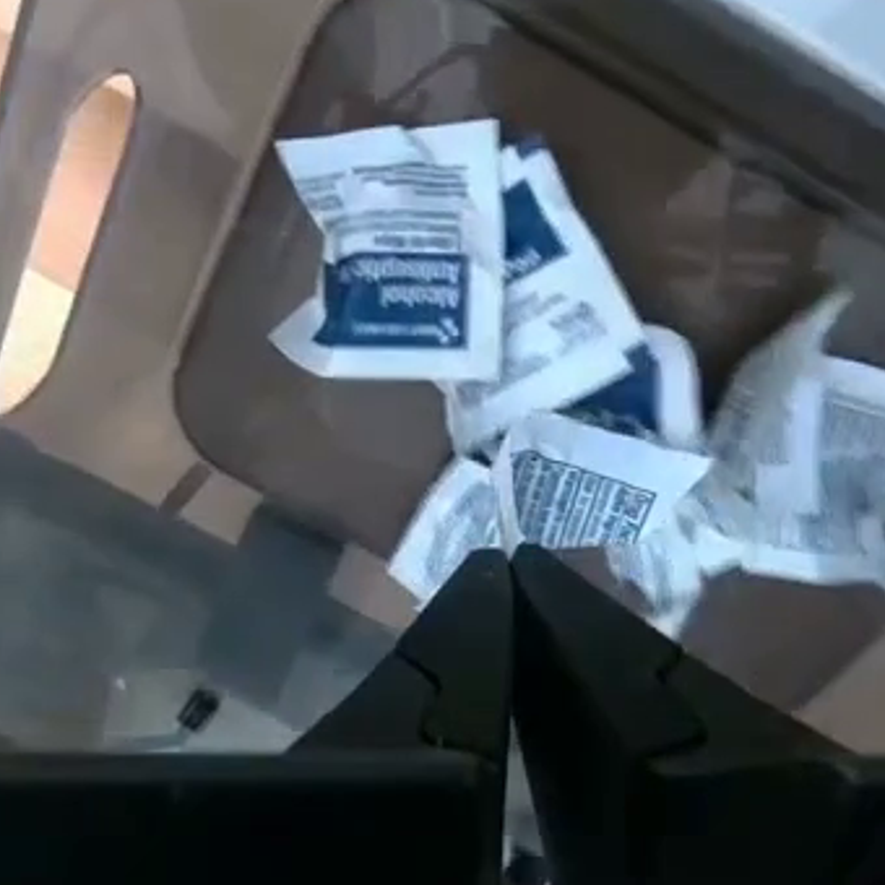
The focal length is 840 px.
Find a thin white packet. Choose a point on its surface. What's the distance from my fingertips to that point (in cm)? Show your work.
Where the fingertips would meet: at (504, 578), depth ≈ 10.9 cm
Thin white packet: at (592, 482), depth ≈ 17.3 cm
Forward = object depth - fingertip depth = 17.3 - 10.9 = 6.4 cm
Right of the fingertips ≈ 2.4 cm
Down from the fingertips ≈ -0.9 cm
Straight-line distance = √(forward² + right² + down²) = √(6.4² + 2.4² + (-0.9)²) = 6.9 cm
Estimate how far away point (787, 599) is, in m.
0.197
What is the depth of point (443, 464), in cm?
19.5
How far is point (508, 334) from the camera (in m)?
0.168
